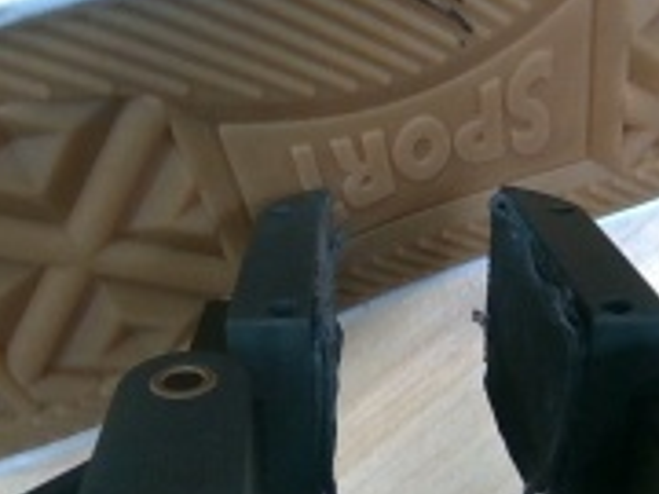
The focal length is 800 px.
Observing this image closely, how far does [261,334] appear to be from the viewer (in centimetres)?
8.0

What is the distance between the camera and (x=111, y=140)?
10.1 centimetres

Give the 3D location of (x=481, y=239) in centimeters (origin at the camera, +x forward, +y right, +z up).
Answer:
(13.4, 2.6, 0.1)

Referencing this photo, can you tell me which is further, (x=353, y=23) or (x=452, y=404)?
(x=452, y=404)

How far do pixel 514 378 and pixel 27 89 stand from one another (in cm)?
7.1

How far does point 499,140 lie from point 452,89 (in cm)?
1.4

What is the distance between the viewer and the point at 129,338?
0.412 ft

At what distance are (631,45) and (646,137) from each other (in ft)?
0.064

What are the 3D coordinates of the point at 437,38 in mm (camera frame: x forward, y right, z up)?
(106, 14, 27)

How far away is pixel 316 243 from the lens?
0.096 m

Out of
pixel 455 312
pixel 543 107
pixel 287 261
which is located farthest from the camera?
pixel 455 312

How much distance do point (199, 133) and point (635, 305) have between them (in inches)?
2.25

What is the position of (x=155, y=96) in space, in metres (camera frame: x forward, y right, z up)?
(0.099, -0.021, 0.018)

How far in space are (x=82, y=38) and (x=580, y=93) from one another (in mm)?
70

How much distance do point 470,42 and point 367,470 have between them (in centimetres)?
9.3

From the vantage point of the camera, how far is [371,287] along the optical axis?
137mm

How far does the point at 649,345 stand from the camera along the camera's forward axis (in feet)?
0.255

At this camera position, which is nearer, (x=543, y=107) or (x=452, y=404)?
(x=543, y=107)

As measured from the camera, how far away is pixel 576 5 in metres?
0.104

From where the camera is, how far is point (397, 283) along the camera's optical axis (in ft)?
0.449

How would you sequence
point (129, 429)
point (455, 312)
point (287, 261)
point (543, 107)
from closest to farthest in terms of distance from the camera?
point (129, 429), point (287, 261), point (543, 107), point (455, 312)

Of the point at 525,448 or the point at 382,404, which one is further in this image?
the point at 382,404

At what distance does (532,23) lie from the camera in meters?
0.104
